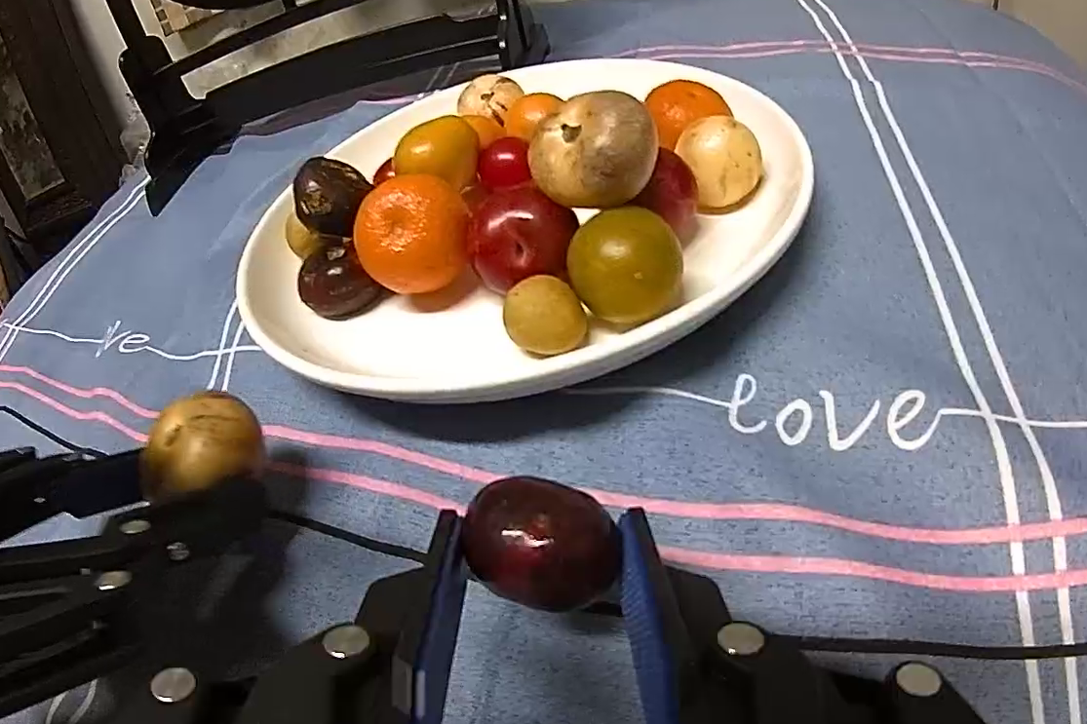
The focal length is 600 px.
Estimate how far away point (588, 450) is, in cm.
18.2
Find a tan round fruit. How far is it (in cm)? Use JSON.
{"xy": [594, 151], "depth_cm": 17.7}
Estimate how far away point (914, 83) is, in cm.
26.8
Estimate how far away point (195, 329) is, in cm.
27.7
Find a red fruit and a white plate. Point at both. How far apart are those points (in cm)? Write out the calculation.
Red fruit: pixel (518, 234), depth ≈ 20.2 cm
White plate: pixel (453, 353), depth ≈ 21.7 cm
Gap across the image ≈ 4.7 cm
Depth gap = 21.7 - 20.2 = 1.5 cm
Distance = √(gap across the image² + depth gap²) = √(4.7² + 1.5²) = 4.9 cm
